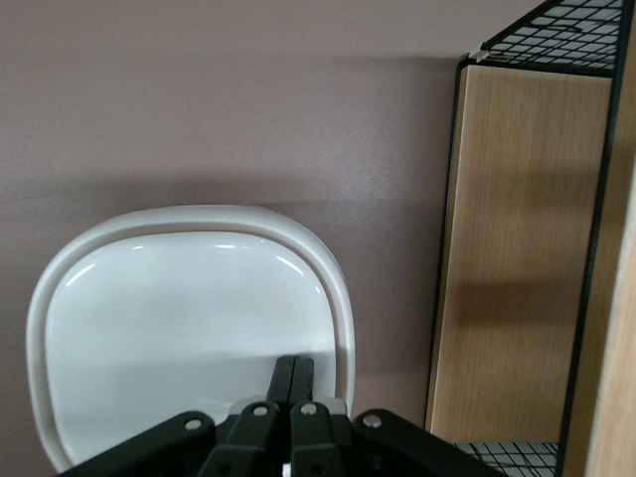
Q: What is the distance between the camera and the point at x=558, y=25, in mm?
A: I'd estimate 232 mm.
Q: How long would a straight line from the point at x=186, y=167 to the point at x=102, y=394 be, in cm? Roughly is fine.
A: Just about 17 cm.
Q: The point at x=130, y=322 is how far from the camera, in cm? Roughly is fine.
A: Its depth is about 15 cm.
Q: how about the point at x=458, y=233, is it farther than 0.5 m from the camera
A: No
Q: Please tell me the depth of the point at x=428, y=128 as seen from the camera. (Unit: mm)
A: 289 mm.
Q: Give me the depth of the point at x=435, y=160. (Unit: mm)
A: The depth is 293 mm.
